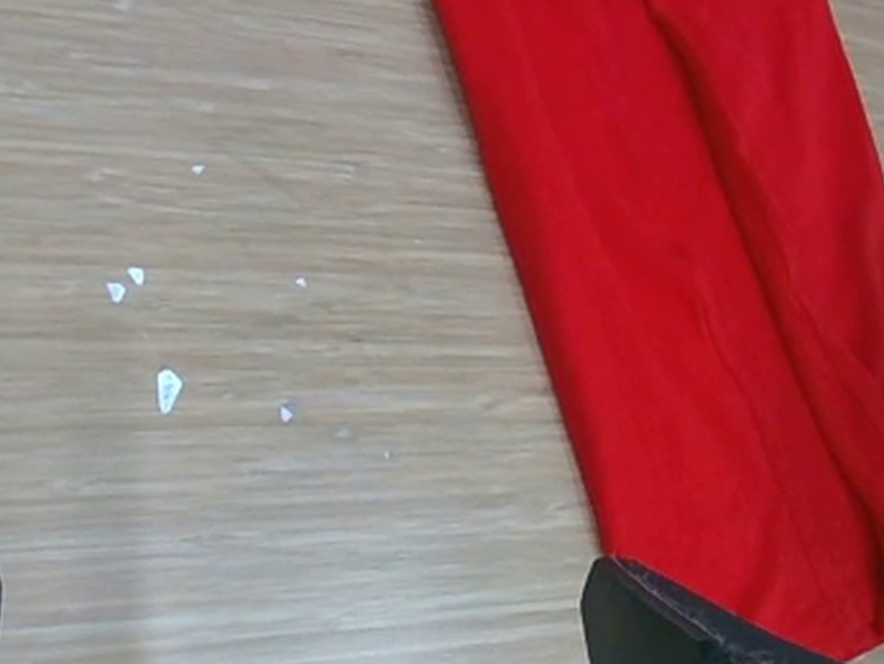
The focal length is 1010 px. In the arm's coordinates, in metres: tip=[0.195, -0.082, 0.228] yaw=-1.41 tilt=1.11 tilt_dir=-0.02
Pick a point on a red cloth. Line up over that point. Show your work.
Red cloth: pixel (657, 77)
Where the gripper would land: (92, 620)
Gap right in the picture ≈ 0.254 m
Gap up in the picture ≈ 0.258 m
Picture right, in the arm's axes = (cos(yaw), sin(yaw)) = (cos(-1.41), sin(-1.41)) = (0.160, -0.987)
Picture up, in the arm's axes = (-sin(yaw), cos(yaw)) = (0.987, 0.160)
Move = gap right × picture right + gap up × picture up = 0.254 × (0.160, -0.987) + 0.258 × (0.987, 0.160) = (0.295, -0.209) m
New position = tip + move = (0.195, -0.082) + (0.295, -0.209) = (0.490, -0.291) m
Distance to move = √(0.295² + (-0.209)²) = 0.362 m
Lined up already (within 0.02 m)? 0.362 ≥ 0.02, so no
